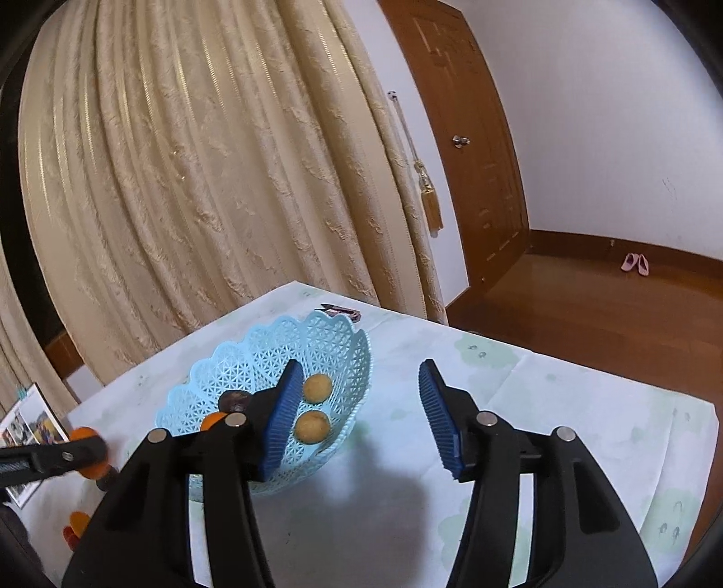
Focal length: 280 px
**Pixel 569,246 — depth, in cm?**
Somewhere near 174.3 centimetres.

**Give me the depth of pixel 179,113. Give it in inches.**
Approximately 18.6 inches.

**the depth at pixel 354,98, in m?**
Close to 0.747 metres.

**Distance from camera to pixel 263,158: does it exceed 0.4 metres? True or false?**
true

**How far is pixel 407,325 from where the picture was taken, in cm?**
It's 31.6 centimetres away.

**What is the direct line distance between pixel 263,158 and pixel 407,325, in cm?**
My estimate is 64.2 centimetres.

